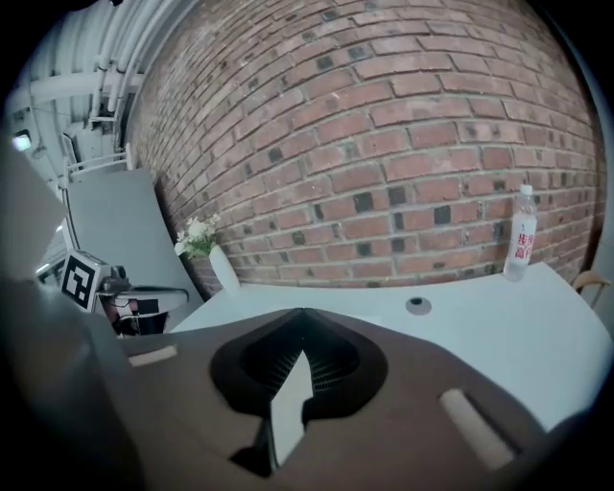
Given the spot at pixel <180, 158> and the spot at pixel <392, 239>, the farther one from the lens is the spot at pixel <180, 158>.
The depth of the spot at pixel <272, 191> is 0.390 meters.
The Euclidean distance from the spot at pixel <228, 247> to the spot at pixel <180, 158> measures 0.489 meters.
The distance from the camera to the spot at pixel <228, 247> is 0.571 meters.
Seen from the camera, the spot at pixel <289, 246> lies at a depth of 0.446 meters.
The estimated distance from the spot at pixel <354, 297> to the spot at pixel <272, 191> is 0.373 meters.
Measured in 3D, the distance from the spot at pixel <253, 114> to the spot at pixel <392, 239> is 0.499 meters.
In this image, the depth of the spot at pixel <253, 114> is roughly 0.313 meters.
